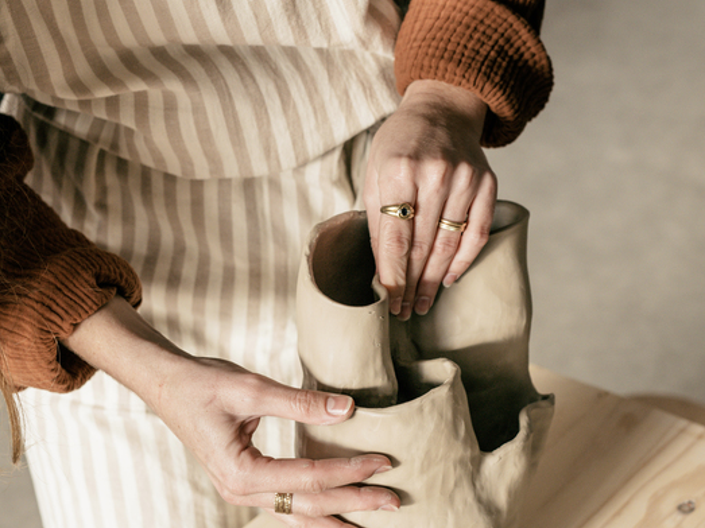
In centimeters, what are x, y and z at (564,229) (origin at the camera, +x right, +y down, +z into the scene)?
(46, -7, 217)

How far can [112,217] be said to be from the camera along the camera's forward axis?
938 millimetres

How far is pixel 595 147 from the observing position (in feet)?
7.91

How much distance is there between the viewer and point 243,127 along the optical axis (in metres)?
0.88

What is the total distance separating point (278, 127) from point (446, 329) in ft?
0.87

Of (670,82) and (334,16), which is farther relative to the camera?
(670,82)

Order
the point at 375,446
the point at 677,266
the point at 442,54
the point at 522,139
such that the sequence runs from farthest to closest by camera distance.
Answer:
1. the point at 522,139
2. the point at 677,266
3. the point at 442,54
4. the point at 375,446

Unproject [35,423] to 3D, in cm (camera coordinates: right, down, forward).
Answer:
(-30, 15, 98)

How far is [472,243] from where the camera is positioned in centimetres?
71

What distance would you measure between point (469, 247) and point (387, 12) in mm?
275

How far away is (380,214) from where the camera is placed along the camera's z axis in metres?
0.70

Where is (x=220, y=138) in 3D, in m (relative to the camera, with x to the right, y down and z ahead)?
(-0.11, -0.11, 0.88)

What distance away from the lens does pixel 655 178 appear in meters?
2.29

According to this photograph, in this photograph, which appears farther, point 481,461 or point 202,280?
point 202,280

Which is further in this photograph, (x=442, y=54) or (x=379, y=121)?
(x=379, y=121)

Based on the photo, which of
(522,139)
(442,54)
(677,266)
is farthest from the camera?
(522,139)

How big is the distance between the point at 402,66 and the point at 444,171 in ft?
0.52

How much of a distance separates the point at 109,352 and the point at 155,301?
0.67ft

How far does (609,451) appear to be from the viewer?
2.76 feet

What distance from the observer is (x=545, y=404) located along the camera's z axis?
0.73m

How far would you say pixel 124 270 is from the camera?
2.55ft

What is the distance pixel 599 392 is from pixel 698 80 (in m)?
1.95

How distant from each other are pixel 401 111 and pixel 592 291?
51.6 inches
